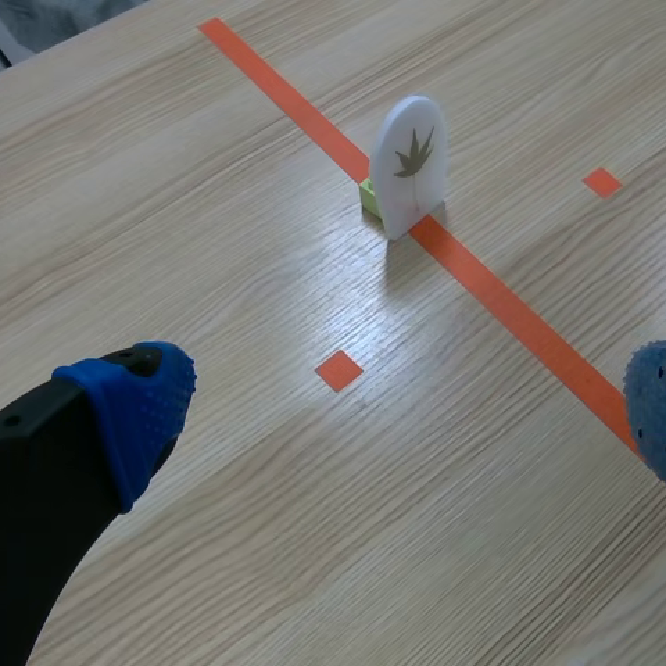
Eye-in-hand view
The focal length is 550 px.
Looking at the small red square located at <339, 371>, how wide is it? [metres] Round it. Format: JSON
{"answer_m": 0.02}
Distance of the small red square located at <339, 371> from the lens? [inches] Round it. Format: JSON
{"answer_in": 12}
